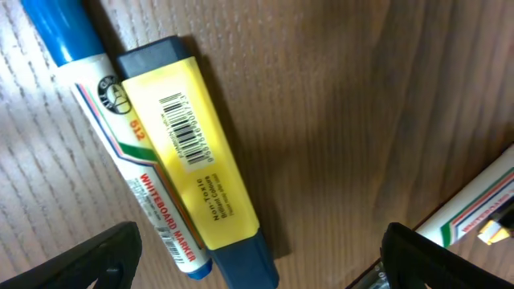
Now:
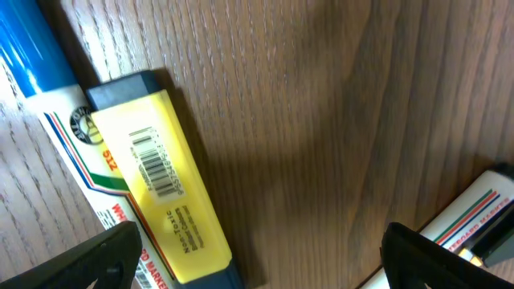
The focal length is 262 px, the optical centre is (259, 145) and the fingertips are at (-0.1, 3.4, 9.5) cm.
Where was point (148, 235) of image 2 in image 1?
[175, 206]
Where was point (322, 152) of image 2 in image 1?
[349, 121]
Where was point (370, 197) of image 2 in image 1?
[396, 167]
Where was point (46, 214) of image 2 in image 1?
[81, 184]
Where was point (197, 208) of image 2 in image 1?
[225, 176]
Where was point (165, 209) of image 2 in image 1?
[196, 176]
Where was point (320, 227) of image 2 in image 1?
[345, 198]
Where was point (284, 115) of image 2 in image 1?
[311, 83]
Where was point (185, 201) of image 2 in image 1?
[215, 169]
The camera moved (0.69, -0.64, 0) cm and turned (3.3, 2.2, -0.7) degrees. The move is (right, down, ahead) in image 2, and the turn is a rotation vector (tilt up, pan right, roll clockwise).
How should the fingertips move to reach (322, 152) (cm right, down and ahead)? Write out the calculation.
Same point in image 1: (349, 121)
Lens distortion: small
Without the rotation = (349, 121) rotated by (-3.3, -2.2, 0.7) degrees = (338, 137)
Parallax in x = 338 − 322 = 16 px
Pixels from centre = 338 − 259 = 79 px
Depth = (focal length × move right − pixels from centre × move ahead) ÷ parallax = (262 × 0.69 − 79 × 0) ÷ 16 = (180.78 − 0) ÷ 16 = 180.78 ÷ 16 = 11.3 cm
Right of the camera = (x − centre x) × depth ÷ focal length = (322 − 259) × 11.3 ÷ 262 = 2.7 cm
Down from the camera = (y − centre y) × depth ÷ focal length = (152 − 145) × 11.3 ÷ 262 = 0.3 cm
Offset = (right, down, depth) − fingertips = (2.7, 0.3, 11.3) − (-0.1, 3.4, 9.5) = (2.8, -3.1, 1.8) cm
Would closing now pinch that exact spot? no
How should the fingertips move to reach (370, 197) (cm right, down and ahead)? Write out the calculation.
Same point in image 1: (396, 167)
Lens distortion: small
Without the rotation = (396, 167) rotated by (-3.3, -2.2, 0.7) degrees = (384, 183)
Parallax in x = 384 − 370 = 14 px
Pixels from centre = 384 − 259 = 125 px
Depth = (focal length × move right − pixels from centre × move ahead) ÷ parallax = (262 × 0.69 − 125 × 0) ÷ 14 = (180.78 − 0) ÷ 14 = 180.78 ÷ 14 = 12.9 cm
Right of the camera = (x − centre x) × depth ÷ focal length = (370 − 259) × 12.9 ÷ 262 = 5.5 cm
Down from the camera = (y − centre y) × depth ÷ focal length = (197 − 145) × 12.9 ÷ 262 = 2.6 cm
Offset = (right, down, depth) − fingertips = (5.5, 2.6, 12.9) − (-0.1, 3.4, 9.5) = (5.6, -0.8, 3.4) cm
Would closing now pinch that exact spot? no
